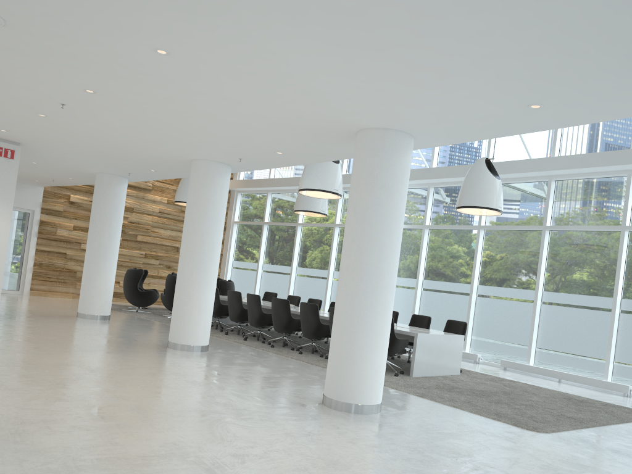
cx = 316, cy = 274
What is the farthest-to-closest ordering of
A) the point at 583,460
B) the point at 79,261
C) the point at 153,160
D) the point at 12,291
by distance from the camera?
the point at 79,261 → the point at 12,291 → the point at 153,160 → the point at 583,460

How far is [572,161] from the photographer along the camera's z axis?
436 inches

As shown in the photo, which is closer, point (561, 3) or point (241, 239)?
point (561, 3)

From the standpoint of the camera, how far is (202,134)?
722 centimetres

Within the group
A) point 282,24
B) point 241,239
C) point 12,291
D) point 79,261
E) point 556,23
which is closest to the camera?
point 556,23

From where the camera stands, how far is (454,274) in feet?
44.3

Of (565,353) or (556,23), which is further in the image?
(565,353)

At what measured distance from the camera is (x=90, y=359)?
23.1 ft

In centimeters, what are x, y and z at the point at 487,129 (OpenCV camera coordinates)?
(173, -147, 554)

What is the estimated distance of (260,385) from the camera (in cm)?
677

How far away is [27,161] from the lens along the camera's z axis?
11325 mm

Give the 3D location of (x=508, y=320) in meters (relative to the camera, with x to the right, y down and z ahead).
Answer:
(4.33, 1.02, 12.33)

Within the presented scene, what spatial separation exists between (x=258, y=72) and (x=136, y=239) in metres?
13.6

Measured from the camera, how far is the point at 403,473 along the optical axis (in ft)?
13.4

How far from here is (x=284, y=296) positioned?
58.2ft

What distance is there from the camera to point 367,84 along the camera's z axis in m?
4.74

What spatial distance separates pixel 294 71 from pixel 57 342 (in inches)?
224

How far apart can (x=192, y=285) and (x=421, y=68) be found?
561 cm

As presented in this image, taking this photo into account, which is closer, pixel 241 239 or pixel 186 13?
pixel 186 13

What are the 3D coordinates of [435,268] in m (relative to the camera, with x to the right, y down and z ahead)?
(3.04, -0.17, 13.92)

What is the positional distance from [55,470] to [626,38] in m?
4.43

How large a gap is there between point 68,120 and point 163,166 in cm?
261

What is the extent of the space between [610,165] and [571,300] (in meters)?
2.78
